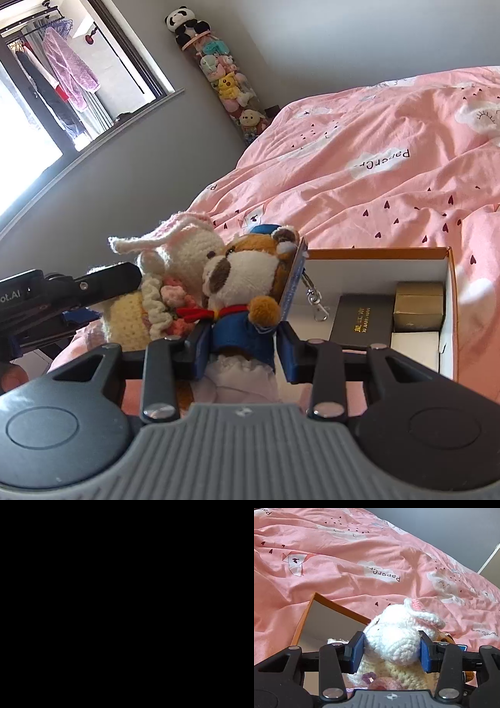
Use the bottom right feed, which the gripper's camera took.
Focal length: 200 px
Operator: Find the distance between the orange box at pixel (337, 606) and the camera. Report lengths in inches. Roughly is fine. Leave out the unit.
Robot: 13
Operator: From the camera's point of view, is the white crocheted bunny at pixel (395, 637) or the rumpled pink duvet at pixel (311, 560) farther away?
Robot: rumpled pink duvet
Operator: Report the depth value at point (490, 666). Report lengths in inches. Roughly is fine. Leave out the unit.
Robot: 3
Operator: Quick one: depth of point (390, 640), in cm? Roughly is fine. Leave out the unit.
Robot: 13
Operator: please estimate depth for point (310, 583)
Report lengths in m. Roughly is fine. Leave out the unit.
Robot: 0.46
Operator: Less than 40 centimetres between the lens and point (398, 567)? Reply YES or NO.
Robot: NO
